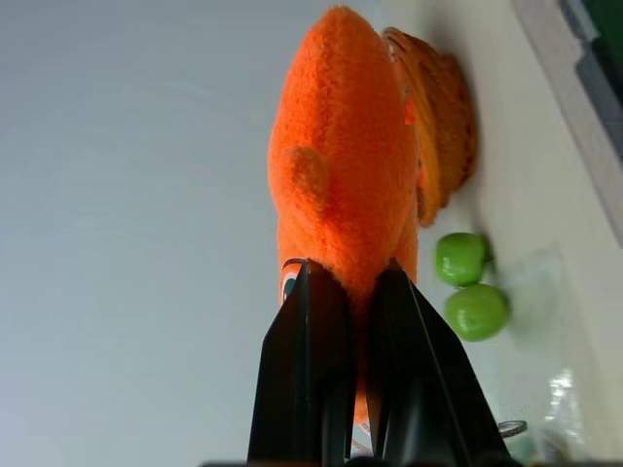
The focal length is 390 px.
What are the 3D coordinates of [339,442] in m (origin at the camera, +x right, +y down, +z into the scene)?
(0.005, 0.036, 0.065)

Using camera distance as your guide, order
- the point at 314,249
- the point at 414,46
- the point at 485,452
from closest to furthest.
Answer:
the point at 485,452 → the point at 314,249 → the point at 414,46

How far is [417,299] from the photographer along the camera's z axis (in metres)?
0.071

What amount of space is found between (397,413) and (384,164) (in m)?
0.047

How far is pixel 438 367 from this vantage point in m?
0.062

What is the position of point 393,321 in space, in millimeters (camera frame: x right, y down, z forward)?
(14, 15, 67)

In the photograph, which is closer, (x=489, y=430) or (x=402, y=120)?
(x=489, y=430)

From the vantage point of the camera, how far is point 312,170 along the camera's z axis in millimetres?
74

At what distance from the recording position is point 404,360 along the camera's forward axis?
0.062 metres

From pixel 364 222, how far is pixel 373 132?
2.0 cm

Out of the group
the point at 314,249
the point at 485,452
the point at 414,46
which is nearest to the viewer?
the point at 485,452

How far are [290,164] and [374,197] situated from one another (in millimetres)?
18

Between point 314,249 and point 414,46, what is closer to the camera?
point 314,249

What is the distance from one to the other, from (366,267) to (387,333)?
0.044 feet

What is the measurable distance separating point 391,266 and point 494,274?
440 mm

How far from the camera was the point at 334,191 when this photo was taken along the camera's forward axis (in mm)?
74

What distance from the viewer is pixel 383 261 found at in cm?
7.6

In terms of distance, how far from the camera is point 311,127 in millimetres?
81

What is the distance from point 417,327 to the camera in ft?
0.217

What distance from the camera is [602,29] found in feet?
0.494

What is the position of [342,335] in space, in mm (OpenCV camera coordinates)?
(5, 17, 65)

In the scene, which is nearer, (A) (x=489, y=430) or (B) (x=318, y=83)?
(A) (x=489, y=430)
